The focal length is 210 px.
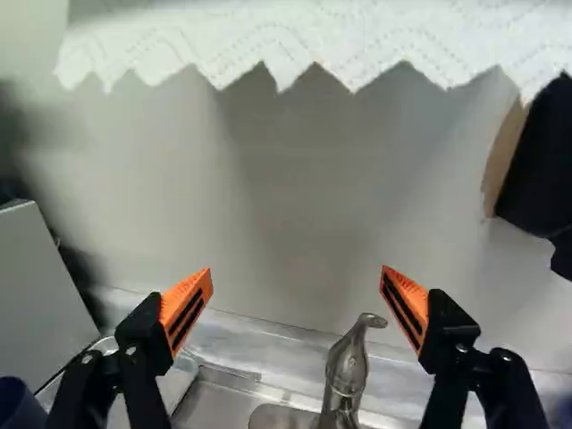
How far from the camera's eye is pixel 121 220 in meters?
0.383

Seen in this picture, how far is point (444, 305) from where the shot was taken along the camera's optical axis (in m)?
0.113

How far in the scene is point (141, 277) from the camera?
43.3 cm

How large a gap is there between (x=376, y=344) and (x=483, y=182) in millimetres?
286

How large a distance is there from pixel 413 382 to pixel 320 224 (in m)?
0.302

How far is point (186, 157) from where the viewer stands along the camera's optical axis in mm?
303

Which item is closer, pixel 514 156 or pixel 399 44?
pixel 399 44

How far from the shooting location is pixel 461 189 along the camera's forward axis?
24.1 cm

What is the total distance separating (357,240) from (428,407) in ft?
0.725

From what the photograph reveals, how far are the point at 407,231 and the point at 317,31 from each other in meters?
0.259

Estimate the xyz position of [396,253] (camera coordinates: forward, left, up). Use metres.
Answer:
(0.289, -0.138, -0.041)

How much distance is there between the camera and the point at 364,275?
31.4cm

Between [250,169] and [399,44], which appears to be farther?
[250,169]

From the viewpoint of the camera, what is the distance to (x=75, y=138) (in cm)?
33.4

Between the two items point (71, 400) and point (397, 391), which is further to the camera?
point (397, 391)

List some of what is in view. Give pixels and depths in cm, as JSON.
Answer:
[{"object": "faucet handle", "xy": [347, 362], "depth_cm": 23.3}]

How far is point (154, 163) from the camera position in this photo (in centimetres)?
31.9

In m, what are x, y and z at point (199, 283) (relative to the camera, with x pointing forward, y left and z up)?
(0.159, 0.070, -0.045)
